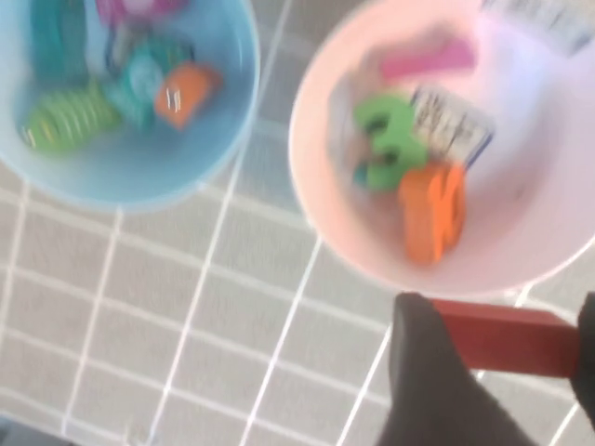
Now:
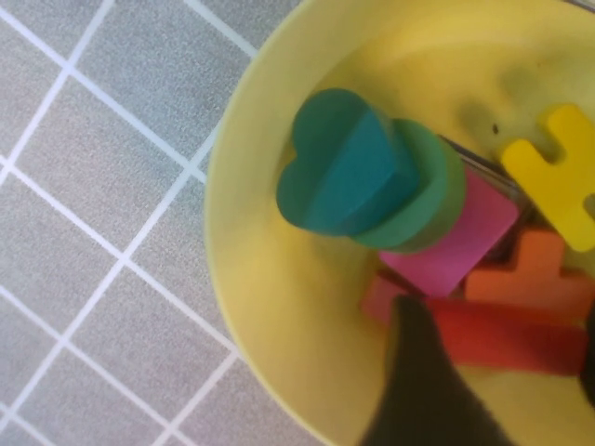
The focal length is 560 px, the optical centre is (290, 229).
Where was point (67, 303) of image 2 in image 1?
out of view
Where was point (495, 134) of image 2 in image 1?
out of view
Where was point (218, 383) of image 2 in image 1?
out of view
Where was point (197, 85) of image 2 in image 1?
out of view
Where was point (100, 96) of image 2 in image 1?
out of view
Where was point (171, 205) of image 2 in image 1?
out of view
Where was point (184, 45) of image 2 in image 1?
out of view
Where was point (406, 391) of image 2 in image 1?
on the gripper
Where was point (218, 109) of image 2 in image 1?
out of view
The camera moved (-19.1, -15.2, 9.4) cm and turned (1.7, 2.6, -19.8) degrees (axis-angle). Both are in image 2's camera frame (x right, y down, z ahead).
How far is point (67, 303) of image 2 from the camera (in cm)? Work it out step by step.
In image 1: out of view, so can't triangulate
Depth ≈ 19.7 cm
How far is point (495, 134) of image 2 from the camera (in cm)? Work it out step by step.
In image 1: out of view, so can't triangulate
Depth ≈ 15.6 cm
